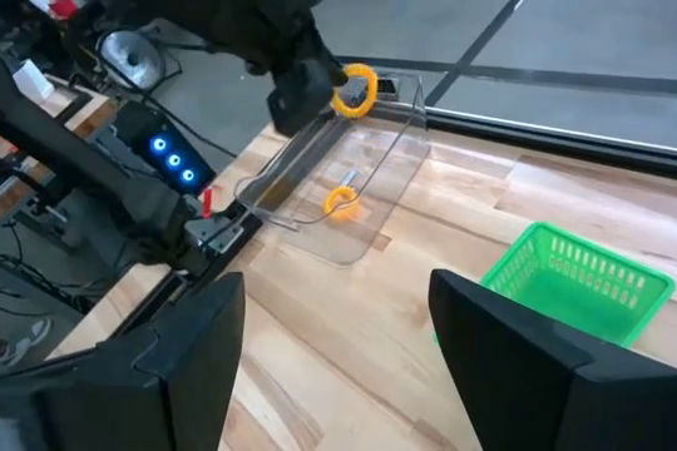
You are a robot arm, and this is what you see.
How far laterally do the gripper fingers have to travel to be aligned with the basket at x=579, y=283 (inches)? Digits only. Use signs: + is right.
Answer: 9.7
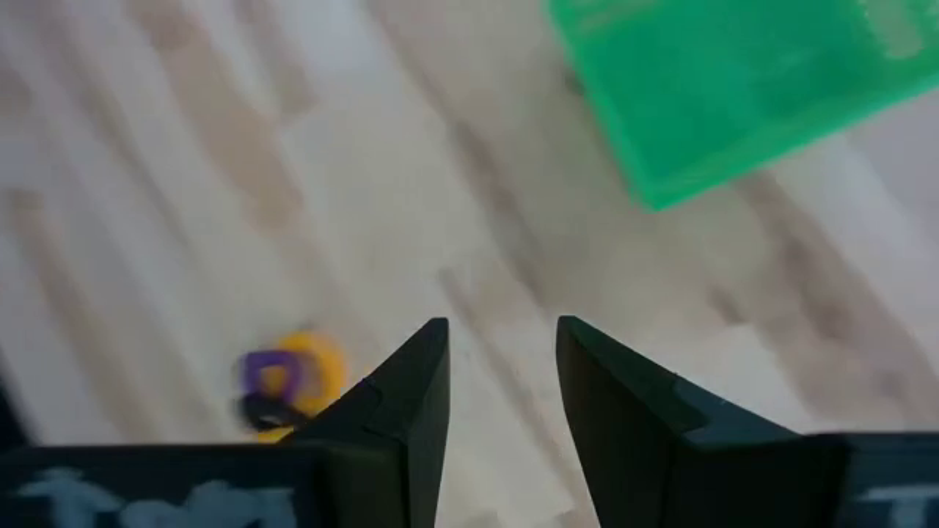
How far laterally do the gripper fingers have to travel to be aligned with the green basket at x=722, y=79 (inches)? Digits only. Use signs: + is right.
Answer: 4.7
